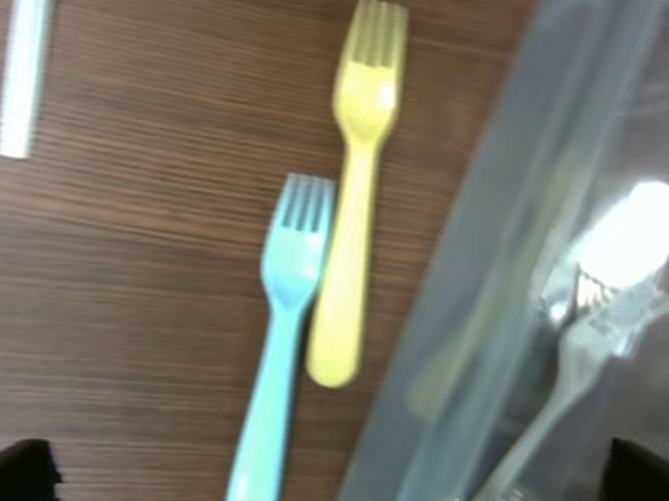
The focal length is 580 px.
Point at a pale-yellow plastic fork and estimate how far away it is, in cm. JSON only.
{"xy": [371, 67], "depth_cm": 23.8}
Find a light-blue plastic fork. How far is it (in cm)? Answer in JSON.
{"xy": [288, 267], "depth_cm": 24.1}
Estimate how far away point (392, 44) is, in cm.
23.9
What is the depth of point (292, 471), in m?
0.258
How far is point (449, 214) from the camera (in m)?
0.257
